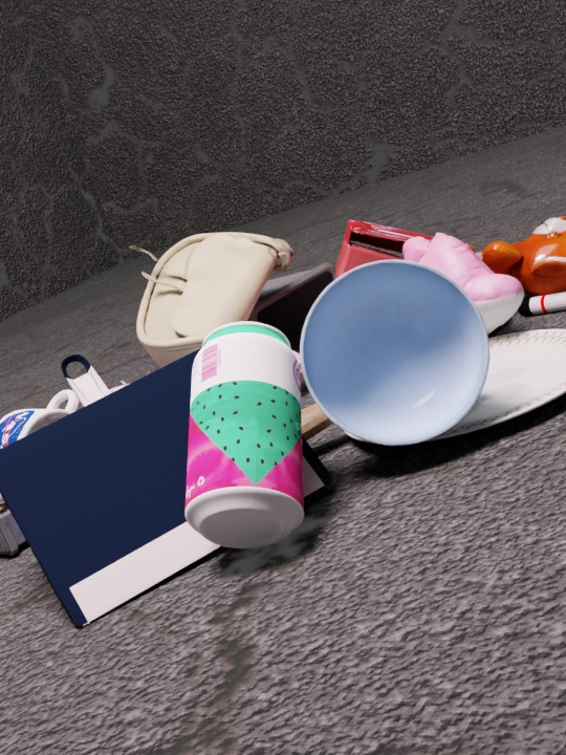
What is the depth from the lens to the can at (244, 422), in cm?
75.1
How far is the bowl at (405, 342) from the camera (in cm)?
79.9
